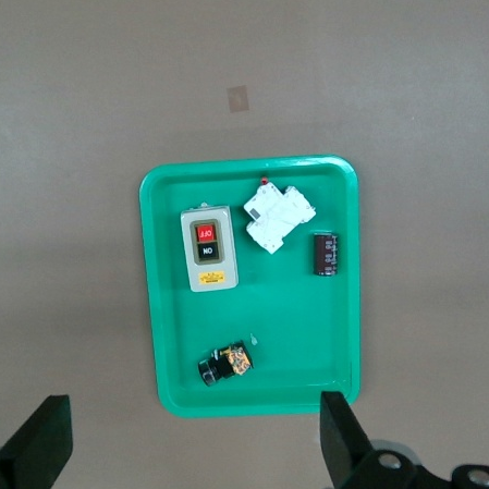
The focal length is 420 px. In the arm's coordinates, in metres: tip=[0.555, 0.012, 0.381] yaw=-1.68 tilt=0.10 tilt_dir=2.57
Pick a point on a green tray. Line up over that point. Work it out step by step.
Green tray: pixel (300, 314)
Spot straight below the gripper: (229, 243)
Offset right in the picture ≈ 0.090 m
Offset up in the picture ≈ -0.106 m
Picture right, in the arm's axes = (cos(yaw), sin(yaw)) = (cos(-1.68), sin(-1.68)) = (-0.109, -0.994)
Picture up, in the arm's axes = (-sin(yaw), cos(yaw)) = (0.994, -0.109)
Move = offset right × picture right + offset up × picture up = 0.090 × (-0.109, -0.994) + (-0.106) × (0.994, -0.109) = (-0.115, -0.078) m
Target = tip + move = (0.555, 0.012) + (-0.115, -0.078) = (0.440, -0.066) m
Length of the move = √((-0.115)² + (-0.078)²) = 0.139 m
Already lined up (within 0.02 m)? 0.139 ≥ 0.02, so no
